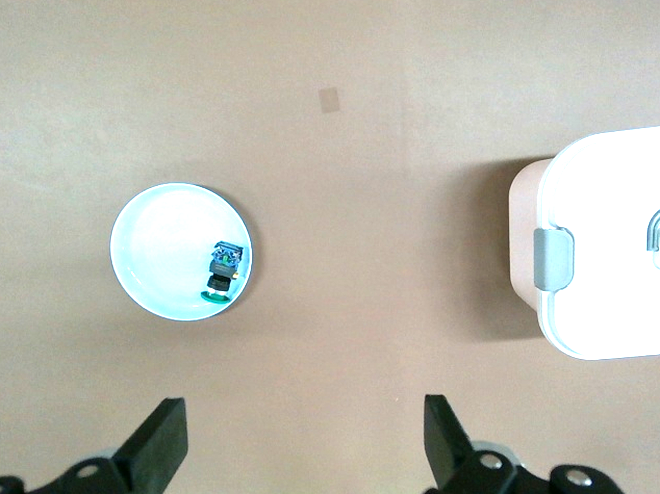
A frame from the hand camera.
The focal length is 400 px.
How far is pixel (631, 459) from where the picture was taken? 61 cm
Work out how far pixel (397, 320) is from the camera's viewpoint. 57 cm
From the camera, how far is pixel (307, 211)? 54 cm
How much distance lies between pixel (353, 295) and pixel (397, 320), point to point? 7 cm
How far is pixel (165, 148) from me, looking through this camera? 52 cm
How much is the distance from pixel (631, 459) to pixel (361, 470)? 42 cm
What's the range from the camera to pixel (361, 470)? 61 cm
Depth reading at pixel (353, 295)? 56 cm
